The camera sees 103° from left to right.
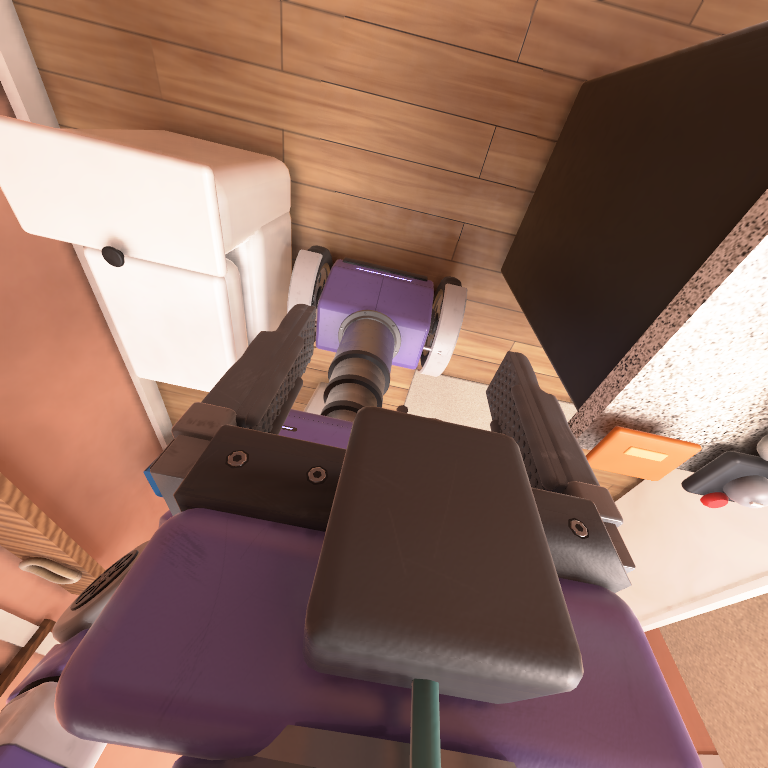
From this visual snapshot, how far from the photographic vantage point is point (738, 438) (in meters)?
0.475

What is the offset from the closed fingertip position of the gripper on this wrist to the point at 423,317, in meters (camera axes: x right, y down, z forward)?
(0.108, -0.185, 0.771)

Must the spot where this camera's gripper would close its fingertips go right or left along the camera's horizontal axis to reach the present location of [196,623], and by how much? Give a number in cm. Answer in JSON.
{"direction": "left", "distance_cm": 3.9}

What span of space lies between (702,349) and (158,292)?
1119mm

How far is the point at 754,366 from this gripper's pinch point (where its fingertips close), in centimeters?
52.7

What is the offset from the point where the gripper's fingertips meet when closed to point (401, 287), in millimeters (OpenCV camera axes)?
(44, -292, 822)

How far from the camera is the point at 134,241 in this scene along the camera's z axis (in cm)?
67.5

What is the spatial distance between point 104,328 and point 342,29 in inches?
57.67

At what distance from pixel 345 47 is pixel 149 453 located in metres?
2.156

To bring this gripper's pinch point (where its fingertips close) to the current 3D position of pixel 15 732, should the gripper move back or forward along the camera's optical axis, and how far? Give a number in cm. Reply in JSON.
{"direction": "forward", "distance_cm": 6.3}

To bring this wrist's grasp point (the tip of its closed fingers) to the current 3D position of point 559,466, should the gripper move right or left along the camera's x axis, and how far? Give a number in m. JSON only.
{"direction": "right", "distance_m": 0.045}

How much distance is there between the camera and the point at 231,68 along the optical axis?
0.871 metres

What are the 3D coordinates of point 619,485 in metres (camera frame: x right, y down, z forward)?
(1.426, 0.614, 1.853)

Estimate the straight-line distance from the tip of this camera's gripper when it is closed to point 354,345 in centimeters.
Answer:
63.6

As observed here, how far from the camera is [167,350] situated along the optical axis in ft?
3.108

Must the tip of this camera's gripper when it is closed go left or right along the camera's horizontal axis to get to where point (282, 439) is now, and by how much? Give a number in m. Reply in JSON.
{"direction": "left", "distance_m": 0.036}

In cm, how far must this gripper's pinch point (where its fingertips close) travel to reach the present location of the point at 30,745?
38.7

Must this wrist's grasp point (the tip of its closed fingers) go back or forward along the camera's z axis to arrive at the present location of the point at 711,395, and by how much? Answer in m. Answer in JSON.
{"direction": "forward", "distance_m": 0.275}

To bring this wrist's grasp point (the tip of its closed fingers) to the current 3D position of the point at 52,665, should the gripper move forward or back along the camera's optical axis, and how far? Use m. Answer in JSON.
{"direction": "forward", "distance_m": 0.108}

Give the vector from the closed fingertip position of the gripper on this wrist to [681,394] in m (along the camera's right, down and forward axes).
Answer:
(0.412, 0.031, 0.279)
